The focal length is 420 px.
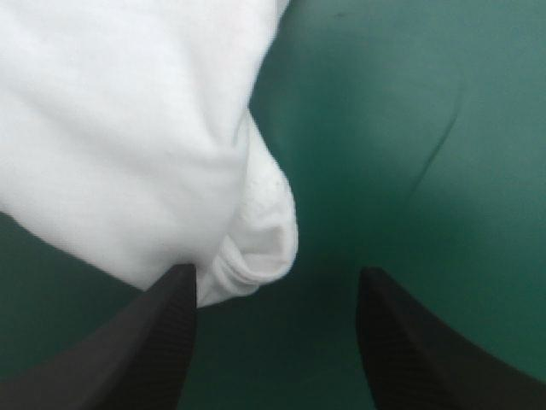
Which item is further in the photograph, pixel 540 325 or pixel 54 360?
pixel 540 325

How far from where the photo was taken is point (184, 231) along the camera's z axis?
11.9 cm

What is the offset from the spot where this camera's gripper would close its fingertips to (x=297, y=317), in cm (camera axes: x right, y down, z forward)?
(0.7, 1.1, 1.7)

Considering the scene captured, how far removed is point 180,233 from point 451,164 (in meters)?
0.080

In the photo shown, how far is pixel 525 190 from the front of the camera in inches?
4.81

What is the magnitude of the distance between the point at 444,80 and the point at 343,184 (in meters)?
0.040

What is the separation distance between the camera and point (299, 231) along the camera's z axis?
5.17 inches

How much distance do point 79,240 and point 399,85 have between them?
100mm

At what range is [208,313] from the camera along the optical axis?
0.466 feet

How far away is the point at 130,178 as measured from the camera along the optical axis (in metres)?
0.116

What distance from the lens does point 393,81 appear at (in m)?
0.117

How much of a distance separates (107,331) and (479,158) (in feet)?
0.344

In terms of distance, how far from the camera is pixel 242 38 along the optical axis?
10.8 centimetres

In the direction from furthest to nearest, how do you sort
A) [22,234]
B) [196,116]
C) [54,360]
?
1. [22,234]
2. [196,116]
3. [54,360]

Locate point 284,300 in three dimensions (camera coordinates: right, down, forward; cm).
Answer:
(0.4, 3.8, 13.8)

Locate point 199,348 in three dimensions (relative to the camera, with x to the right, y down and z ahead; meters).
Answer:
(-0.025, 0.056, 0.146)

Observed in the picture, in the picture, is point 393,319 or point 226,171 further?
point 226,171

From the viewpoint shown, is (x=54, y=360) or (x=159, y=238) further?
(x=159, y=238)

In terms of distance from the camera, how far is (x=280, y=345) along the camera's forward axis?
5.62 inches

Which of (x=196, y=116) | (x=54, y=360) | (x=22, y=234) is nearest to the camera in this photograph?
(x=54, y=360)

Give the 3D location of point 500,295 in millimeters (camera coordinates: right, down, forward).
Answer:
(71, 34, 132)

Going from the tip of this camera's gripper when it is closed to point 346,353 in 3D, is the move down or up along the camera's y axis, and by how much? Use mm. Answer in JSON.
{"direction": "down", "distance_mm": 24}

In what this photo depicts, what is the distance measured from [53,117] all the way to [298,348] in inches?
4.07

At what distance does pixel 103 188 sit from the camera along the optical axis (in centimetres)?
11.7

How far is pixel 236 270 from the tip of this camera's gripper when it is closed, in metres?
0.014

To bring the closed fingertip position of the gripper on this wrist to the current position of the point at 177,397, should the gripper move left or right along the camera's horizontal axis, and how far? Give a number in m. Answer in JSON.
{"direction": "left", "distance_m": 0.025}

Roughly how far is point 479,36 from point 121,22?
0.094 meters
